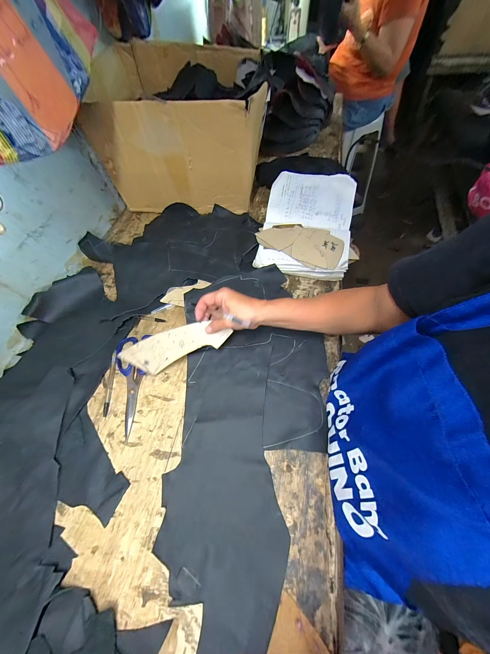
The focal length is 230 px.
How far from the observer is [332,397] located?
0.344 meters

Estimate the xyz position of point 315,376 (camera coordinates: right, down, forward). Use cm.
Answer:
(12.5, 8.8, 40.2)

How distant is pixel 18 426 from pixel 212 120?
639mm

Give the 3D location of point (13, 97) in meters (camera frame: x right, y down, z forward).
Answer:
(-0.269, -0.267, 0.265)

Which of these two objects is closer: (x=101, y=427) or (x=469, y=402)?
(x=469, y=402)

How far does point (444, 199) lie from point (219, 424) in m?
2.016

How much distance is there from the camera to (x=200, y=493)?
33.1 centimetres

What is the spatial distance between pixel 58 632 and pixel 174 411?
0.866ft

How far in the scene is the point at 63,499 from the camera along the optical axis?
335 mm

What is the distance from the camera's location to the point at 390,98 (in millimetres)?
1118

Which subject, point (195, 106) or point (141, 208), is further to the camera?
point (141, 208)

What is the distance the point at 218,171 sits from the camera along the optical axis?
53.5cm

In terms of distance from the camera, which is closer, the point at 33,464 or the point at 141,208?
the point at 33,464

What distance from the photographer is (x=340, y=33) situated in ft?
2.870

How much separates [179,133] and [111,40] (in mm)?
384

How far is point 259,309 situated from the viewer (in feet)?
1.192

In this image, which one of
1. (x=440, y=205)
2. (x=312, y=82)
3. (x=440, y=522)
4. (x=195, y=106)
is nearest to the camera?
(x=440, y=522)

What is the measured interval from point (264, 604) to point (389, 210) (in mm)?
2052

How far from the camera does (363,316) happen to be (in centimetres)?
35.2

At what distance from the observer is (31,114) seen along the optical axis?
0.287 metres

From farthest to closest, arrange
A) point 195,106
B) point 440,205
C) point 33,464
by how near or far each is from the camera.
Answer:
point 440,205 > point 195,106 > point 33,464

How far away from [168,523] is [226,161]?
679 mm

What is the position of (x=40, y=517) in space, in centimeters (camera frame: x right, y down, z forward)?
(-29.0, 27.0, 32.3)
